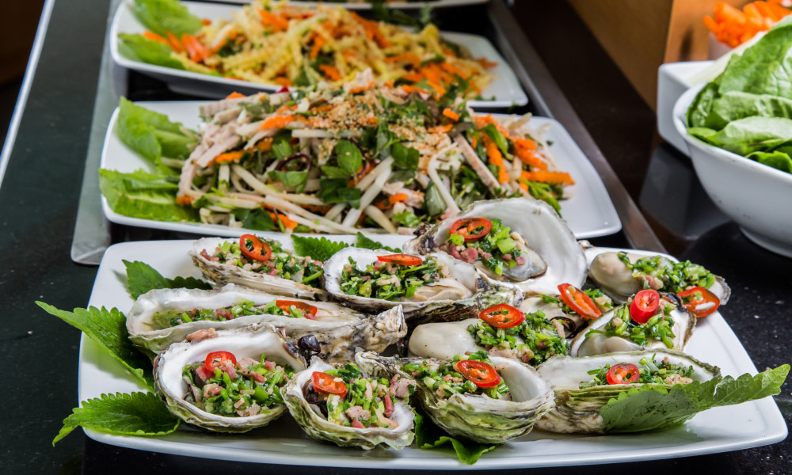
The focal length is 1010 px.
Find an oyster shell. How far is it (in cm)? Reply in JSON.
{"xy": [324, 327], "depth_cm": 49.7}
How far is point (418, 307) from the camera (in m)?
0.52
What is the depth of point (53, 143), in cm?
73.1
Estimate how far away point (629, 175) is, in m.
0.75
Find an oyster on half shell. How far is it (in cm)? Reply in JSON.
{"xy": [527, 237], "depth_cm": 60.0}
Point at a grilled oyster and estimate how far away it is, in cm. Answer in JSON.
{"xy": [474, 406], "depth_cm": 44.6}
